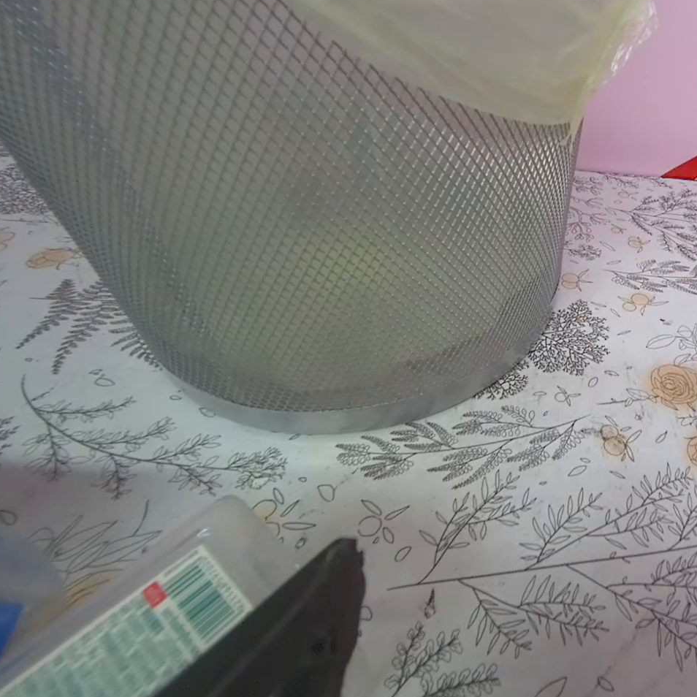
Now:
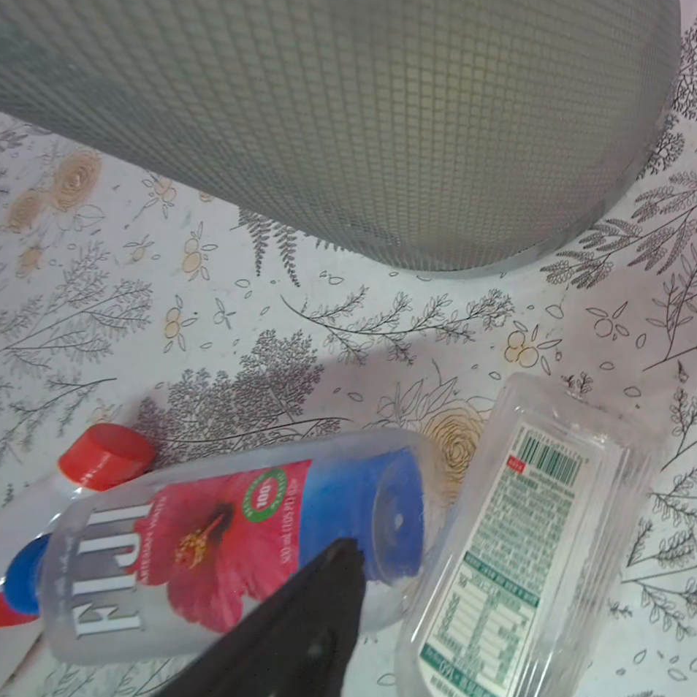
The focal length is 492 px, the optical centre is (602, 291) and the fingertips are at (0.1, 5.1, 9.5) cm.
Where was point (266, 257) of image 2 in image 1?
[45, 335]
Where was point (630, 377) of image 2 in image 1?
[371, 593]
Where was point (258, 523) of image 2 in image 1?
out of view
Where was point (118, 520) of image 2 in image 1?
out of view
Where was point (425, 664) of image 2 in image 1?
out of view
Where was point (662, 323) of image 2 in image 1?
[434, 540]
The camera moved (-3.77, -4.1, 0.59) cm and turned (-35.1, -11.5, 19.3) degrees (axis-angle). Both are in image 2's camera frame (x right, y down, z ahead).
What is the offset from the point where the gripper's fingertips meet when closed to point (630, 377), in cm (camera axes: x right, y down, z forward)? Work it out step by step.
Same point in image 1: (371, 593)
Lens distortion: small, but non-square pixels can throw off triangulation
Depth ~ 21.3 cm
Right of the camera ~ 1.2 cm
Down from the camera ~ 3.5 cm
Offset = (right, down, depth) - fingertips = (1.2, 3.5, 21.3) - (0.1, 5.1, 9.5) = (1.1, -1.6, 11.8) cm
Between the fingers? no
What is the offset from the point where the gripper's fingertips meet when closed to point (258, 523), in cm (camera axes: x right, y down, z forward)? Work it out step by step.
Same point in image 1: out of view, so can't triangulate
Depth ~ 16.1 cm
Right of the camera ~ -11.3 cm
Down from the camera ~ 7.1 cm
Offset = (right, down, depth) - fingertips = (-11.3, 7.1, 16.1) - (0.1, 5.1, 9.5) = (-11.4, 2.0, 6.6) cm
Between the fingers? no
